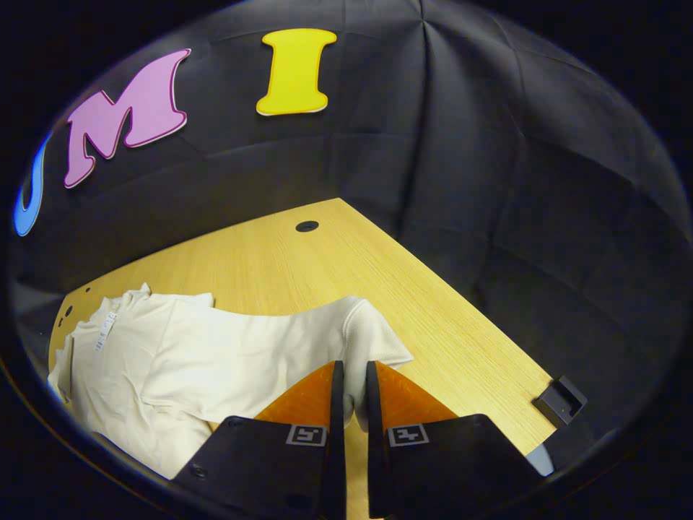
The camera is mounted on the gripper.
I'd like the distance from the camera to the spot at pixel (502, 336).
~22.9cm
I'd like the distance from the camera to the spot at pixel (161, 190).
~39.8cm
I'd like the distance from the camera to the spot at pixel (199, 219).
~52.3cm
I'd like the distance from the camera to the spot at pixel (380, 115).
~52.3cm
